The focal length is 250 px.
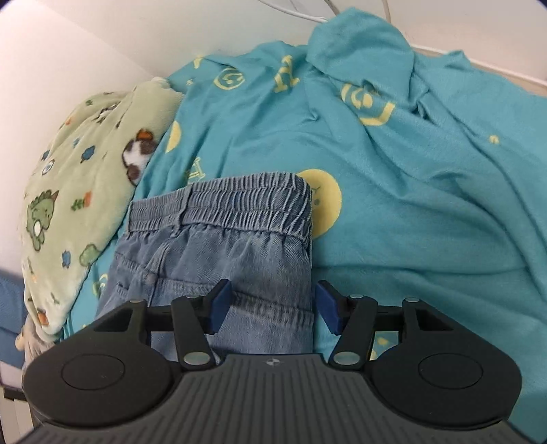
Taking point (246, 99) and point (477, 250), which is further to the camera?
point (246, 99)

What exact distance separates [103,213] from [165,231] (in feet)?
1.08

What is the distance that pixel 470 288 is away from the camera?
103 millimetres

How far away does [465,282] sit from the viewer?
0.350 ft

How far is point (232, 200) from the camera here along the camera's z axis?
19.0 cm

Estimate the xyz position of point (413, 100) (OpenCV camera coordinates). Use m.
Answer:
(0.101, -0.088, 0.149)

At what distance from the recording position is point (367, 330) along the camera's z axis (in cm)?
6.9

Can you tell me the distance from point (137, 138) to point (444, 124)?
471 mm

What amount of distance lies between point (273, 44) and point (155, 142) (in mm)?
268

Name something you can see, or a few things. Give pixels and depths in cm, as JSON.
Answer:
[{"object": "green cartoon-print blanket", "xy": [85, 191], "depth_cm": 47.6}, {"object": "folded trousers", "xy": [239, 246], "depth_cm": 16.8}, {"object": "teal sheet", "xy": [410, 188], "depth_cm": 14.2}]

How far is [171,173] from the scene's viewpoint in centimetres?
33.1

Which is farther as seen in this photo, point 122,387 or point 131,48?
point 131,48

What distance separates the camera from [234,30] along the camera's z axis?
1.300 feet

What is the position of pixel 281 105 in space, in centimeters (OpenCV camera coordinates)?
(0.8, -12.6, 25.6)

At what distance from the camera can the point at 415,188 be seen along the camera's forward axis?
14.0 cm

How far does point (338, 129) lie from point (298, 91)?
0.09 m

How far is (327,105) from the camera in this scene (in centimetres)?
20.4

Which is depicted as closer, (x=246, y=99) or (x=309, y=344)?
(x=309, y=344)
